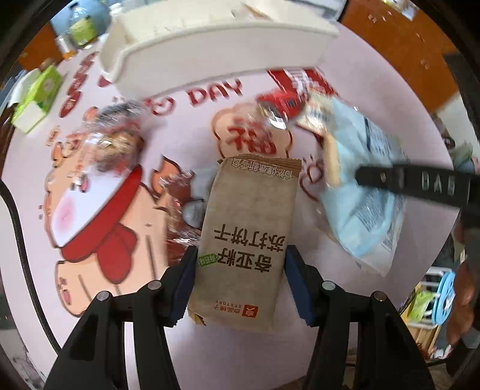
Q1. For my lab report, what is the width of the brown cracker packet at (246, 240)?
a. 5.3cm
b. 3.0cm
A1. a. 5.3cm

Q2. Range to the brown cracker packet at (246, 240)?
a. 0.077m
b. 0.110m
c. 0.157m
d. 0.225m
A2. b. 0.110m

